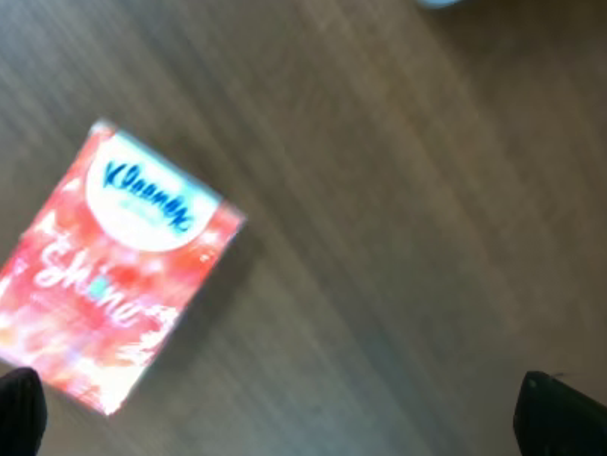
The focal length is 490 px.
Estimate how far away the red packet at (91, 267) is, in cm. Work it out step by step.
Physical size: about 5.0 cm
Edge pixels: (30, 227), (174, 322)
Apparent size = sqrt((174 - 30)^2 + (322 - 227)^2) = 173 px
Depth = focal length * physical size / apparent size = 490 * 5.0 / 173 = 14.2 cm
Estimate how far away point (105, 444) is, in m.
0.18
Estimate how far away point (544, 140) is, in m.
0.20
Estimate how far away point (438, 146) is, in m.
0.19
